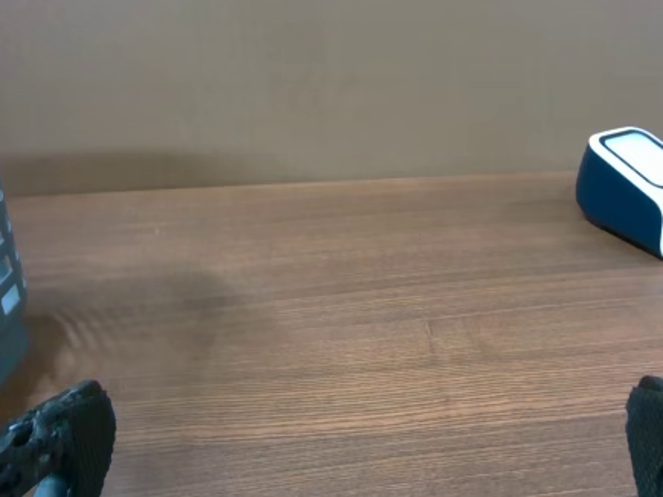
[INFO] lateral correction for the white barcode scanner located at x=646, y=192: 25 cm right
